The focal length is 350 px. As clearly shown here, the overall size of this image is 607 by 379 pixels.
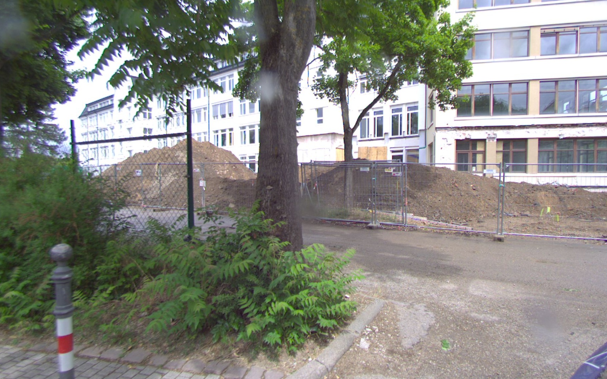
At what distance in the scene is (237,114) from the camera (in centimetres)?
5167

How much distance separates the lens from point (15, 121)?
53.0 ft

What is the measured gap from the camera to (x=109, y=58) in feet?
7.89

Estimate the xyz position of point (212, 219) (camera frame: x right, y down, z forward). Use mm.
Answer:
(-943, 302, 3717)

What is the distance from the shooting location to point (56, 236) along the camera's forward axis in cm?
368

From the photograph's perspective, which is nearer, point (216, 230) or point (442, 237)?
point (216, 230)

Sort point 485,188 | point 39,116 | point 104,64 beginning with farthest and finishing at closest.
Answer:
1. point 39,116
2. point 485,188
3. point 104,64

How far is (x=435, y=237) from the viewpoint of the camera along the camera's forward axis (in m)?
9.51

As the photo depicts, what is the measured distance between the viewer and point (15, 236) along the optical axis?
3.49m

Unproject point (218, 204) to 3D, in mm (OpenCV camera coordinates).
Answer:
(-909, 154, 3803)

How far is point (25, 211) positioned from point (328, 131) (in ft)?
111

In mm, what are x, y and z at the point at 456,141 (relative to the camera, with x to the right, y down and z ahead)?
(14350, -4276, 32804)

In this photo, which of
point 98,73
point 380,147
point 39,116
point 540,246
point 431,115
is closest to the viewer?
point 98,73

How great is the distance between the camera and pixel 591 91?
28927mm

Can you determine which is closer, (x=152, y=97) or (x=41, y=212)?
(x=152, y=97)

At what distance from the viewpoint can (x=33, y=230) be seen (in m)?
3.71

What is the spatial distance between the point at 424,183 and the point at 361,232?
666 centimetres

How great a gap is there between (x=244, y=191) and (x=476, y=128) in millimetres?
19988

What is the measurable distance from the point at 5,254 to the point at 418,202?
13327mm

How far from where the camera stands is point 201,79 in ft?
9.15

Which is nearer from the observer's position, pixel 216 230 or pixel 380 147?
pixel 216 230

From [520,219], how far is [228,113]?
153 ft

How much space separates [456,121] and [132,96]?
28.0 meters
